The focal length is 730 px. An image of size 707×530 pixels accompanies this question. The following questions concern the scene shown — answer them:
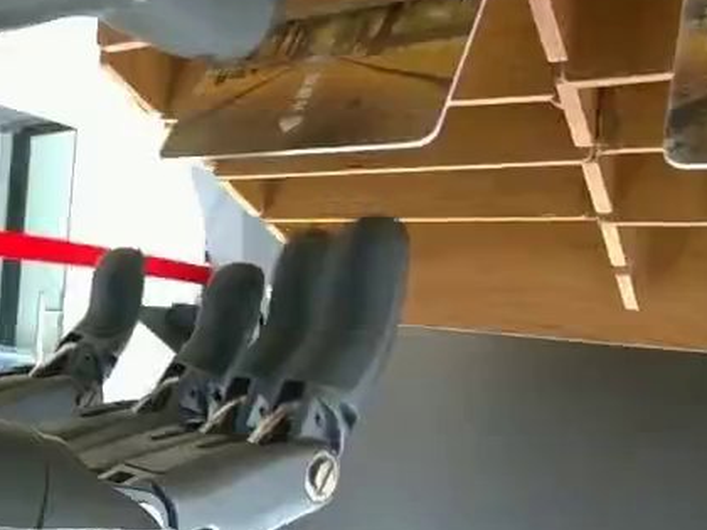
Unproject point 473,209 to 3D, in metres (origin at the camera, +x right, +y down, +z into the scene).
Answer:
(0.031, -0.015, 0.198)

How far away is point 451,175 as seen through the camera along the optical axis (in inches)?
7.96

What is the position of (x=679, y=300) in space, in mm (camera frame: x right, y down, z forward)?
(93, 10, 221)

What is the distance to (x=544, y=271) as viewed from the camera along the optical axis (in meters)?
0.239

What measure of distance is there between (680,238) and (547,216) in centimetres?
5.9

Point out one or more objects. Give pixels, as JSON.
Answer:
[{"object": "card", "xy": [324, 76]}]

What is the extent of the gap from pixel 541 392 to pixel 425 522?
7.1cm

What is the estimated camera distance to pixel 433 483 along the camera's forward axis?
30.7 cm

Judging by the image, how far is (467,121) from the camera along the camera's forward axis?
0.177 meters

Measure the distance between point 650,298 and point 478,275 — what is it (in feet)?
0.171

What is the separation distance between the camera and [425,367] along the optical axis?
32.2 cm

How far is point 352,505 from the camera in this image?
12.55 inches

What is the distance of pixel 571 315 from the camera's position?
23.2 cm

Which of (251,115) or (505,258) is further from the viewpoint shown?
(505,258)

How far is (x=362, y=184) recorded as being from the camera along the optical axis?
0.212 meters

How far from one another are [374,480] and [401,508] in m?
0.017

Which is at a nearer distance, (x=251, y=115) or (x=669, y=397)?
(x=251, y=115)
